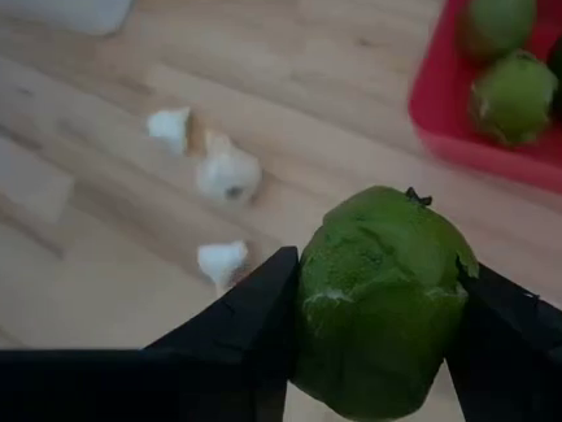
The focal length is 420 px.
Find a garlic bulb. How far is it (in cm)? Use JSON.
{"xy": [230, 168], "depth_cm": 27.6}
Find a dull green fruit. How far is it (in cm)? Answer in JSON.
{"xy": [496, 20], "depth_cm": 23.6}
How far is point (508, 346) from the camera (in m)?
0.067
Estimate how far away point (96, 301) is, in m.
0.327
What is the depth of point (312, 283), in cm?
8.5
